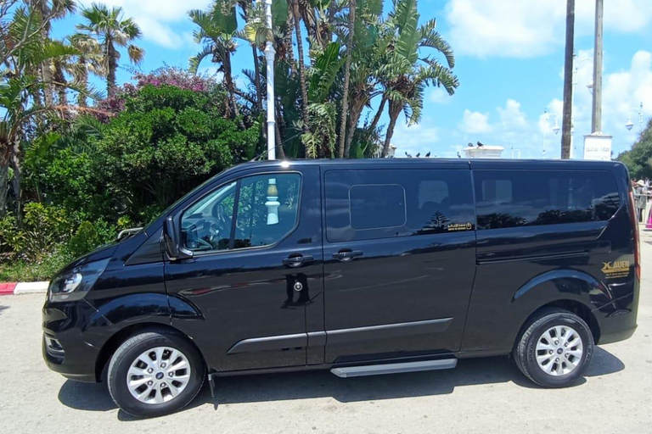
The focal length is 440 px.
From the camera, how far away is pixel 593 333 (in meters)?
4.27

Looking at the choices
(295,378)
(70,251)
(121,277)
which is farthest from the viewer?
(70,251)

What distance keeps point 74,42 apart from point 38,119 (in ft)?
17.1

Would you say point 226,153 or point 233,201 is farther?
point 226,153

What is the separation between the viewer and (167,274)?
141 inches

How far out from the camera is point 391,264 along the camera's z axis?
3.78 meters

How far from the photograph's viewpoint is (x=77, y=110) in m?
9.90

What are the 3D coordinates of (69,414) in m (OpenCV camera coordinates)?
(-2.15, 1.66, 3.72)

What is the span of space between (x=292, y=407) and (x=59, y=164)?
26.1ft

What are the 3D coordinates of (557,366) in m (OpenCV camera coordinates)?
(2.15, 1.39, 4.12)

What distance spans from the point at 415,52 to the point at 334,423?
34.7 ft

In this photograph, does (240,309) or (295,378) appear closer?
(240,309)

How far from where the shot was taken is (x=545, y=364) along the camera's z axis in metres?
4.10

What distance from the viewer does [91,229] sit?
8.49 m

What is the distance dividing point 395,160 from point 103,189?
7569 mm

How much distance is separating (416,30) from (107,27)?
13489 millimetres

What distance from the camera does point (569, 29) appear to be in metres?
11.8

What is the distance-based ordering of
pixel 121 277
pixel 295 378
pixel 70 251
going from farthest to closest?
pixel 70 251 > pixel 295 378 > pixel 121 277

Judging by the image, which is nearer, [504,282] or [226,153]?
[504,282]

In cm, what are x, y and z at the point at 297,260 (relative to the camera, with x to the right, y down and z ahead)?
(-23, 36, 365)

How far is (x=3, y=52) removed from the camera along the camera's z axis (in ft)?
29.8

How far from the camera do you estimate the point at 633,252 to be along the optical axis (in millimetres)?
4246

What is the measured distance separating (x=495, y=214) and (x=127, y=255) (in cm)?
320
